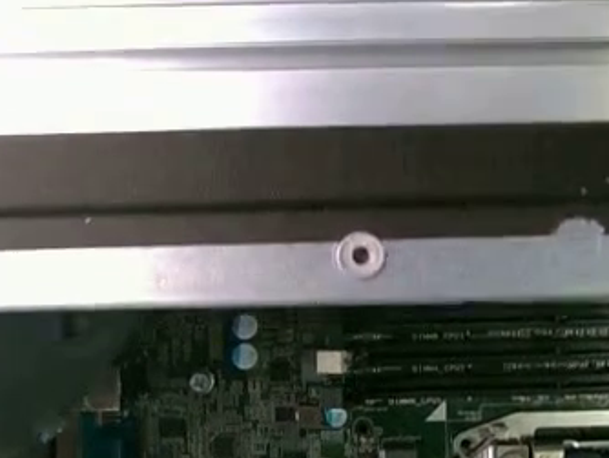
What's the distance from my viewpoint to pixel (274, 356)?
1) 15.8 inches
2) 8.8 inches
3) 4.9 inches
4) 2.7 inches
2
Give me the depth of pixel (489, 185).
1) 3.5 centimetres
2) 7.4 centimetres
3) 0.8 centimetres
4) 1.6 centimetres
2
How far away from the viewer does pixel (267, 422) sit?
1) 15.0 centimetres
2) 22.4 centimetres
2
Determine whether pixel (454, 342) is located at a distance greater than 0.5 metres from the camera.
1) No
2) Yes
1
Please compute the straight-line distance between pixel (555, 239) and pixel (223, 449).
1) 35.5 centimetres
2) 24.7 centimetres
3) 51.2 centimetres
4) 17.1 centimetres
4
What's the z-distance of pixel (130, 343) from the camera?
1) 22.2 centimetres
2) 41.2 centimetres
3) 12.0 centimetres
1
